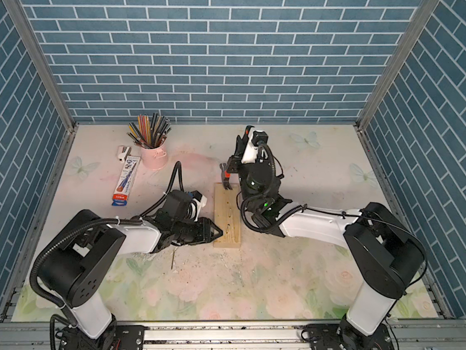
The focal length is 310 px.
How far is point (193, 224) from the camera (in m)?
0.825
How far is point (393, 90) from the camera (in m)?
1.088
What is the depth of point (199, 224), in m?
0.832
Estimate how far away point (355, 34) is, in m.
0.981
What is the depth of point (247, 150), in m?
0.747
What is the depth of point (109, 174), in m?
1.077
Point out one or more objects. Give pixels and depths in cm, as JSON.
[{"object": "white blue pencil box", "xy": [121, 193], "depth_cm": 100.9}, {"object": "bundle of coloured pencils", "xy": [146, 132], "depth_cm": 104.4}, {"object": "pink metal pencil bucket", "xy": [153, 159], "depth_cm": 103.2}]
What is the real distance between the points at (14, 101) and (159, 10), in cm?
51.2
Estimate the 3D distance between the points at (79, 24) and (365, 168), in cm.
108.5
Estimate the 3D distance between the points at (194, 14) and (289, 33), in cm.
30.7
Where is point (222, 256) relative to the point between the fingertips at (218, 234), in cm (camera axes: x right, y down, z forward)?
1.3, 6.0, -1.2
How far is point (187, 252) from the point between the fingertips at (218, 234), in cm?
10.4
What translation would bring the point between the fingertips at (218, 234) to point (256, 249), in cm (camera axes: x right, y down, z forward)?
11.3, 4.6, 0.5
